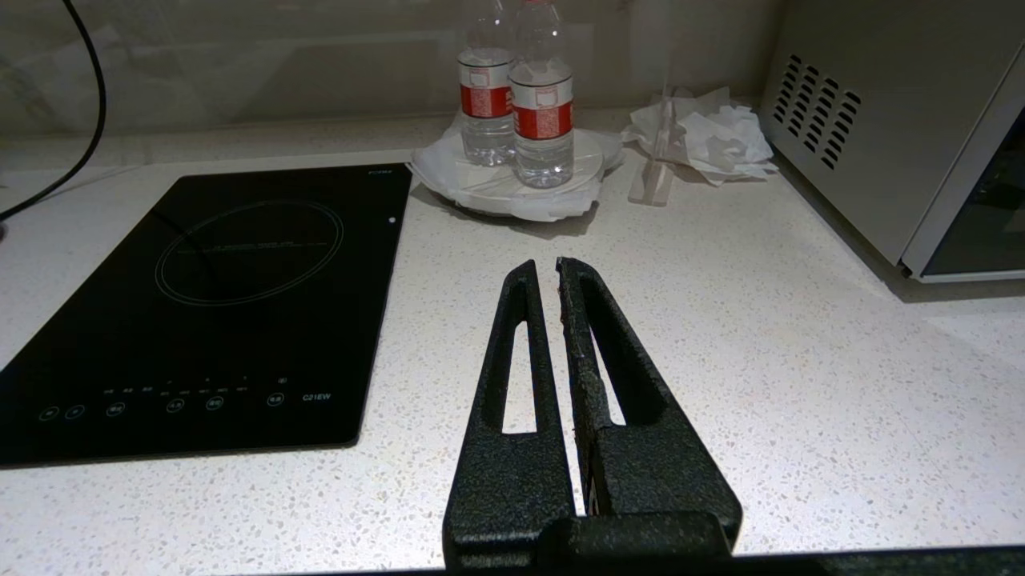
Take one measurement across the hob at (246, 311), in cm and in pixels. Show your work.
Real size ≈ 32.1 cm
Edge pixels: (42, 325), (386, 303)
Size in the image = √((386 − 42)² + (325 − 303)²) = 345 px
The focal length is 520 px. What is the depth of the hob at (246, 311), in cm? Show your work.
Depth = focal length × real size / size in the image = 520 × 32.1 / 345 = 48.4 cm
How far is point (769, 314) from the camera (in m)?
0.464
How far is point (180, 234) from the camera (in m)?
0.583
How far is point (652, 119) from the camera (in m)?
0.682
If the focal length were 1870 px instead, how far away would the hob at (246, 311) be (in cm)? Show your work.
Depth = focal length × real size / size in the image = 1870 × 32.1 / 345 = 174.0 cm
